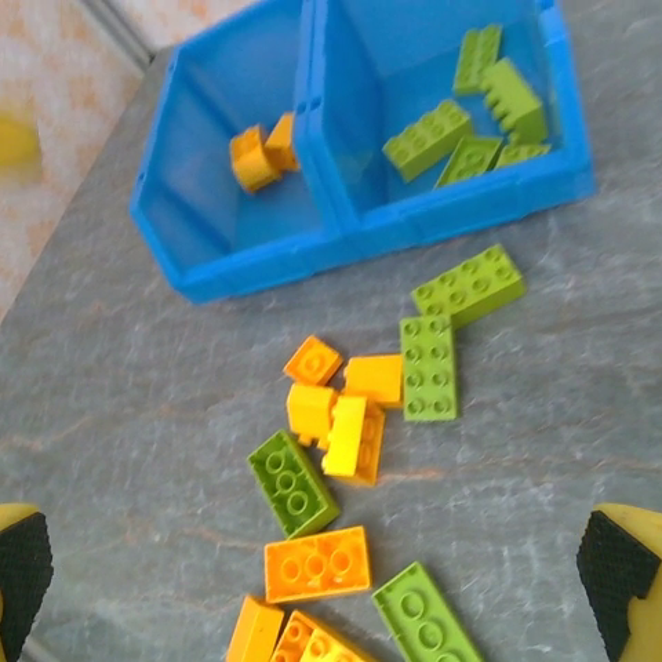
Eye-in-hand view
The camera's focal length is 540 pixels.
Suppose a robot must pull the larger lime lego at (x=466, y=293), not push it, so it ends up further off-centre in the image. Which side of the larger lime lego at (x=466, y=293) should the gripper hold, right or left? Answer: Right.
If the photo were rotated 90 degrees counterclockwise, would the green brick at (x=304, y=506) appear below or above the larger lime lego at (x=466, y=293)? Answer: Below.
